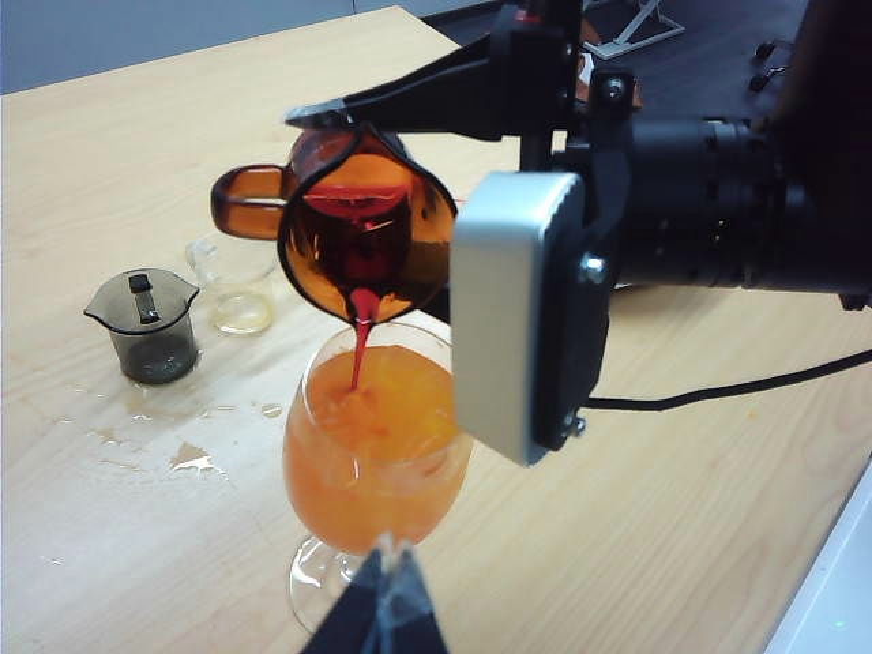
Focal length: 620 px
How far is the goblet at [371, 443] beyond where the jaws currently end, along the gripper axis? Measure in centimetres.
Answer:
10.9 centimetres forward.
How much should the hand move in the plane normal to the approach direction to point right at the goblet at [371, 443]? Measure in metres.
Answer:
Move 0.019 metres left and 0.064 metres down.
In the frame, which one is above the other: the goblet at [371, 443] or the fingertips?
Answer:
The goblet at [371, 443] appears above the fingertips in the frame.
